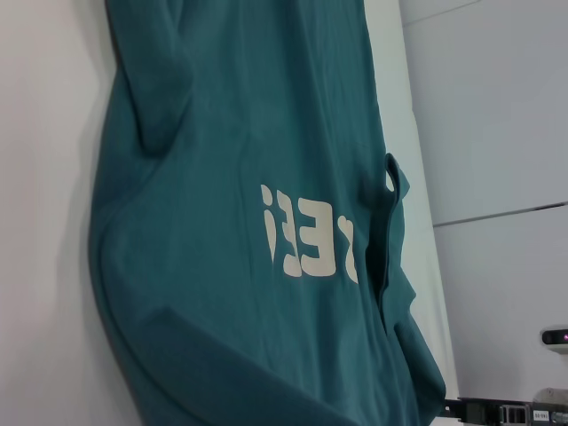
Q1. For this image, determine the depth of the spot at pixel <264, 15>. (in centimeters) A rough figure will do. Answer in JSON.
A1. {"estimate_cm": 37}

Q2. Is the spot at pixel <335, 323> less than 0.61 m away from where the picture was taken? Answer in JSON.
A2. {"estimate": true}

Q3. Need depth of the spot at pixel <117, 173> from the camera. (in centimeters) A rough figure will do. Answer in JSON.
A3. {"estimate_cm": 20}

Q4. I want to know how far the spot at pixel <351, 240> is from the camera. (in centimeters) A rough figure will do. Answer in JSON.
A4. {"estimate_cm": 41}

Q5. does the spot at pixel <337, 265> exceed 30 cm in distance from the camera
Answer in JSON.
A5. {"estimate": true}

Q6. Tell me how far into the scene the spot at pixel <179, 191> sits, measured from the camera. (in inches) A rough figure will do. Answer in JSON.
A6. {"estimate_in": 8}

